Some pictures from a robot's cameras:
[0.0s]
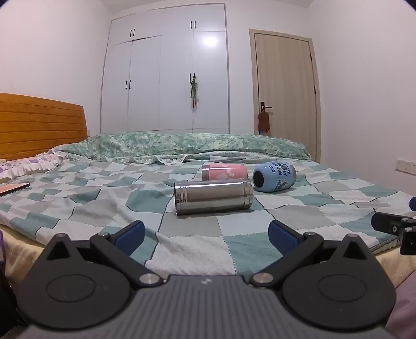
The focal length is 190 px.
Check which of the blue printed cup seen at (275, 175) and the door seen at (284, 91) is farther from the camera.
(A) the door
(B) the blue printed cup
A

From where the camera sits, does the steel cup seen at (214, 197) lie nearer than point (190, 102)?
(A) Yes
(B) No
A

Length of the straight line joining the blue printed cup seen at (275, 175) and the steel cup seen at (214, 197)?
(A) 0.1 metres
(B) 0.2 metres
B

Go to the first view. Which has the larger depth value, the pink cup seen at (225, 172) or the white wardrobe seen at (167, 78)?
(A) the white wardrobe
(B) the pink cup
A

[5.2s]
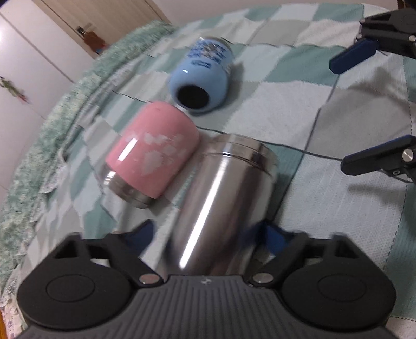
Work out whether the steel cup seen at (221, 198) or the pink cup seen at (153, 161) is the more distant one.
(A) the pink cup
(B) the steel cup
A

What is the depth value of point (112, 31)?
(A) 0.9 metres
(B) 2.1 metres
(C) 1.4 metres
C

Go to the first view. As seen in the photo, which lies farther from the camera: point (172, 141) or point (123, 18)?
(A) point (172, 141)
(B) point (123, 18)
B

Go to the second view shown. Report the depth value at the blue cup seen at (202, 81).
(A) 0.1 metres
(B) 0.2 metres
B

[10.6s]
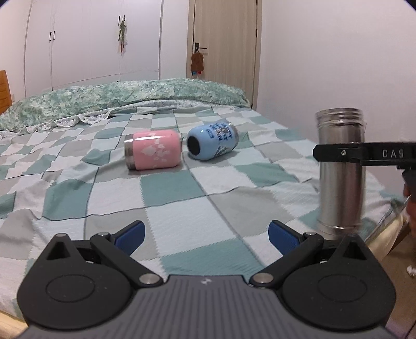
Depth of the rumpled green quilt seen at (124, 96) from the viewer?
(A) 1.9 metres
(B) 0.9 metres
B

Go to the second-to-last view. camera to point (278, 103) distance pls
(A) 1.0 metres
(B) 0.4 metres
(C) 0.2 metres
C

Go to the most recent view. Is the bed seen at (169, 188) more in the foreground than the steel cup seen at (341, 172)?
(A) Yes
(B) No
B

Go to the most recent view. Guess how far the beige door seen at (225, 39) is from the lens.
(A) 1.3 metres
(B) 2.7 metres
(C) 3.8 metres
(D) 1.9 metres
D

